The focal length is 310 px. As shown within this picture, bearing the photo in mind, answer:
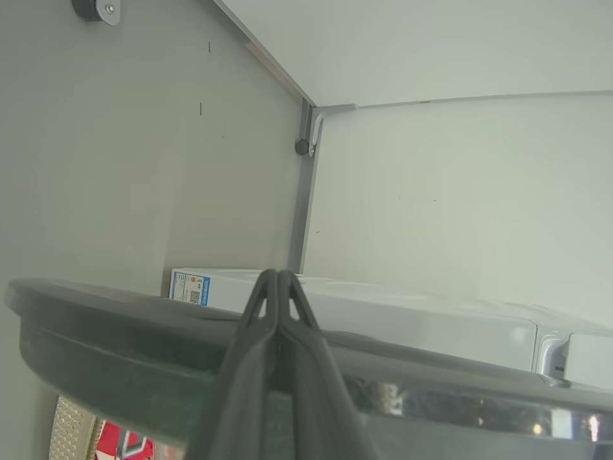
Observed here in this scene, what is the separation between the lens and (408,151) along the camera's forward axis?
992 millimetres

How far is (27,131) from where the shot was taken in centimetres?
40.8

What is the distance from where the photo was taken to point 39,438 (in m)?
0.394

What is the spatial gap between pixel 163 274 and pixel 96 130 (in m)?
0.305

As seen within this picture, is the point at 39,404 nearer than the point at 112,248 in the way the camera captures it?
Yes

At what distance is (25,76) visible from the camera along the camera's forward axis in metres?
0.406

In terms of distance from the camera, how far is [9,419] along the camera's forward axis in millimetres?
357

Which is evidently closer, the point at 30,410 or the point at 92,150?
the point at 30,410

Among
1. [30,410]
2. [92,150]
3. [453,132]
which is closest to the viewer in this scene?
[30,410]

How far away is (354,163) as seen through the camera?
104.8 cm

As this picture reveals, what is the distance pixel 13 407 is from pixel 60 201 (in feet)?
0.994

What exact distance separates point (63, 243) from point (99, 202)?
0.318 ft

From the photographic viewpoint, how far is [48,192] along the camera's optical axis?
1.425ft

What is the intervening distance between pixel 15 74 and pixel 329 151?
0.841 meters

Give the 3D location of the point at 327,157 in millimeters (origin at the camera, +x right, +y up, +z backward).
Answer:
(72, 243, -1080)

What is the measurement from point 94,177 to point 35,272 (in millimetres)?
182

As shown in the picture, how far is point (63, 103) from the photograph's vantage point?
1.501ft

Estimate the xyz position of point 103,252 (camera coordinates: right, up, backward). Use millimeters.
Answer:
(-358, -39, -516)

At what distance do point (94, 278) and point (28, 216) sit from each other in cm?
14.1

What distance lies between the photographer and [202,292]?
1.928 ft

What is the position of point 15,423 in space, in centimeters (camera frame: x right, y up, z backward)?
(-40.1, -26.7, -36.4)

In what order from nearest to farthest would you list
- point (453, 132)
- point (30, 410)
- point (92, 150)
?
point (30, 410), point (92, 150), point (453, 132)
